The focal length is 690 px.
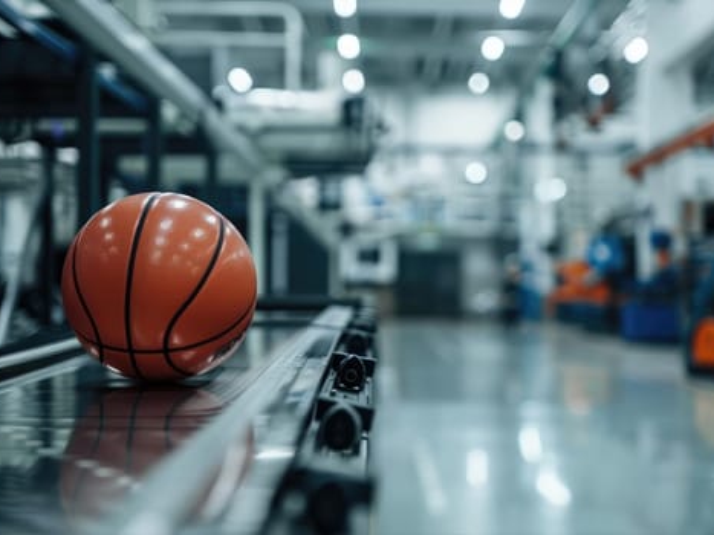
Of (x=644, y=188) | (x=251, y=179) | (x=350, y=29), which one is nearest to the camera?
(x=251, y=179)

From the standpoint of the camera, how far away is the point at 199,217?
64.3 inches

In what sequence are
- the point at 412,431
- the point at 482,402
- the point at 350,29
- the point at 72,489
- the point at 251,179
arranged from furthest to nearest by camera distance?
the point at 350,29
the point at 251,179
the point at 482,402
the point at 412,431
the point at 72,489

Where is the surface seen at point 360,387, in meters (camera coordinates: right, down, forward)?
(0.01, 0.22, 1.30)

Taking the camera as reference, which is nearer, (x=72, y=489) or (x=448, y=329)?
(x=72, y=489)

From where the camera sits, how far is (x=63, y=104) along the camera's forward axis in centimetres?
433

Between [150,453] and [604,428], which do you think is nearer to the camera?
[150,453]

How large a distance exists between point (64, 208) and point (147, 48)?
12.9 feet

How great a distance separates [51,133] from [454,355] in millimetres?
6420

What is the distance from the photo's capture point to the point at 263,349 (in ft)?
8.13

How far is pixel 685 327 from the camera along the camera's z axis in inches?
306

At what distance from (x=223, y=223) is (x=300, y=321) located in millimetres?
2020

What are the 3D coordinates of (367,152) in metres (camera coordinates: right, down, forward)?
(0.10, -1.11, 6.67)

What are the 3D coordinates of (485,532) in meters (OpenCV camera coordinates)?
(0.56, 1.17, 3.02)

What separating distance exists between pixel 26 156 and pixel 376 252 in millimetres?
14124

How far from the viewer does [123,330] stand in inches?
63.4

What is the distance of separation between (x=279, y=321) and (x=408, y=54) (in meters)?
12.1

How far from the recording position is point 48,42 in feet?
10.1

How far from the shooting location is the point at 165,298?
1556 millimetres

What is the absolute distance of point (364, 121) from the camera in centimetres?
613

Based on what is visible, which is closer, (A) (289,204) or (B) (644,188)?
(A) (289,204)

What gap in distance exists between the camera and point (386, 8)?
10.2 metres

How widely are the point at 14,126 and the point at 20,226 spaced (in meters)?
4.19
